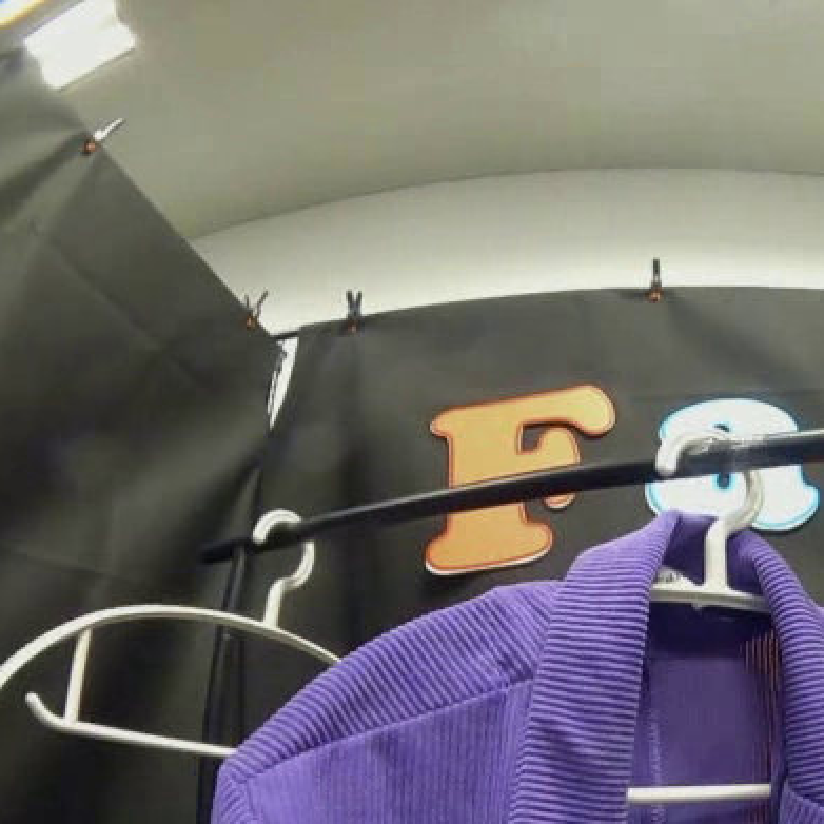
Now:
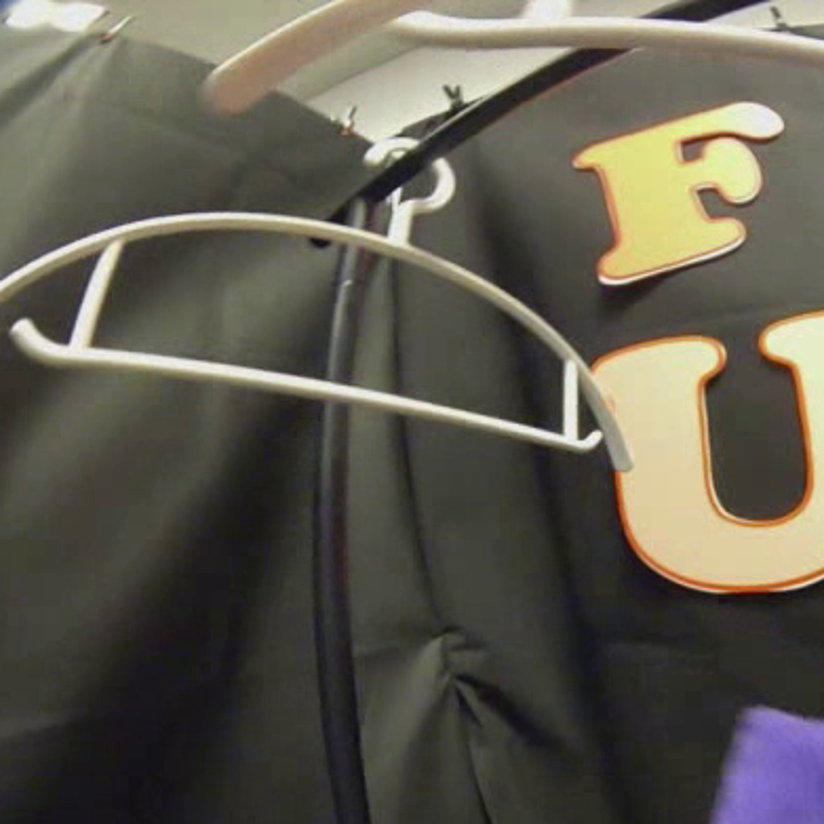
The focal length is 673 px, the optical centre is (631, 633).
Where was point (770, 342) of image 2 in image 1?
hidden
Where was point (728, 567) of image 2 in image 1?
out of view
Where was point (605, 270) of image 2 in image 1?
[431, 558]
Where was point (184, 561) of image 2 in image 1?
[57, 753]
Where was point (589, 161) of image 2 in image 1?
[443, 428]
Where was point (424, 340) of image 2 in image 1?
[272, 571]
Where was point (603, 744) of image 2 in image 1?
out of view
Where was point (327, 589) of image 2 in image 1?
out of view
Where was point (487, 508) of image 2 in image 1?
hidden
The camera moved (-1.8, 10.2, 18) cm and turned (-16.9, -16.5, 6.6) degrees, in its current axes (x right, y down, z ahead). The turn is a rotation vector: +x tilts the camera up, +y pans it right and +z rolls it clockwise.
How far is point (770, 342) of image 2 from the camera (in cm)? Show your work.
Same point in image 1: hidden, so can't triangulate
Depth ≈ 61.9 cm
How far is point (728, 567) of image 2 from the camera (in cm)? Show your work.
Same point in image 1: out of view, so can't triangulate
Depth ≈ 69.0 cm
